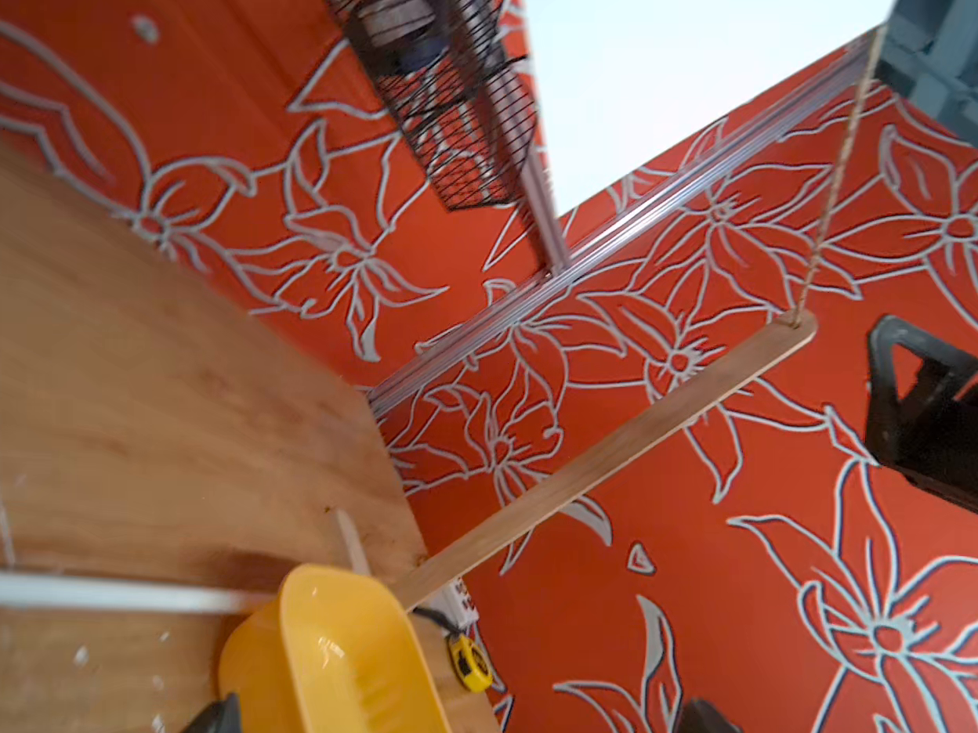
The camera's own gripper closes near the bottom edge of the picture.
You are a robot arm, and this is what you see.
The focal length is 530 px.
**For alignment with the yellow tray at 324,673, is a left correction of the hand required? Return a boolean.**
True

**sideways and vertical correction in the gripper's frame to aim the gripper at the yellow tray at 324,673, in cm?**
Left by 10.6 cm and down by 25.3 cm

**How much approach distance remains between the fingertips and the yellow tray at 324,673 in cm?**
22.1 cm

